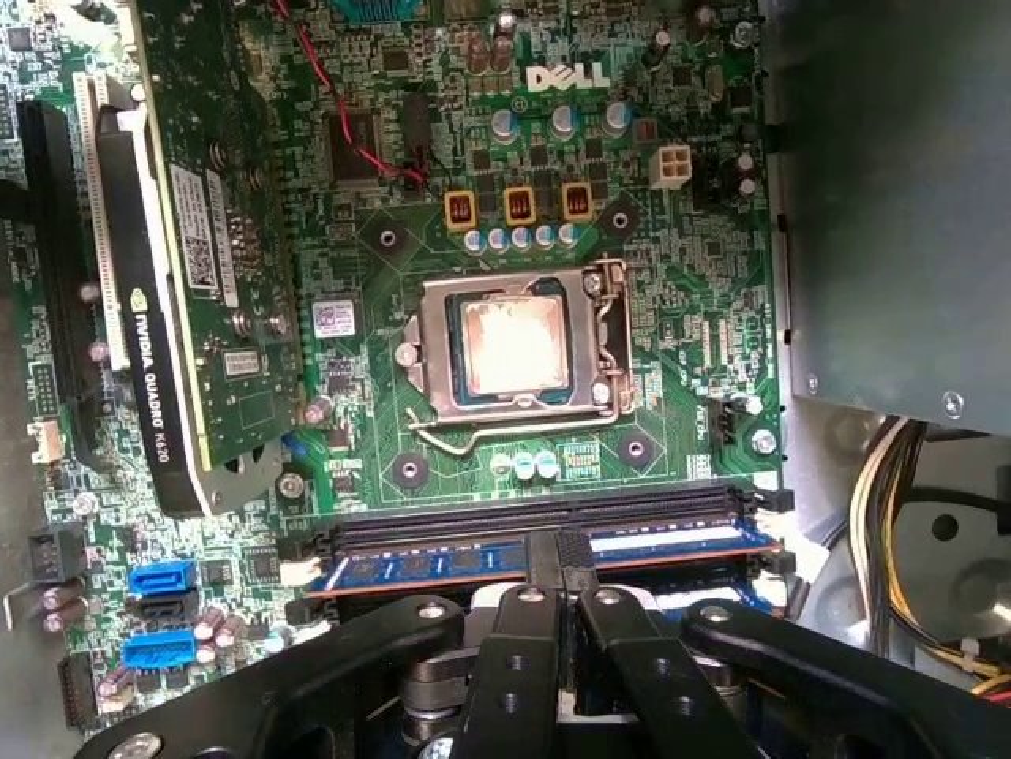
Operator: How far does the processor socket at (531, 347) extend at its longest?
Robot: 7.3 cm
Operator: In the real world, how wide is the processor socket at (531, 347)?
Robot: 5.1 cm
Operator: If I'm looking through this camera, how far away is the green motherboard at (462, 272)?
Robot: 20.0 cm
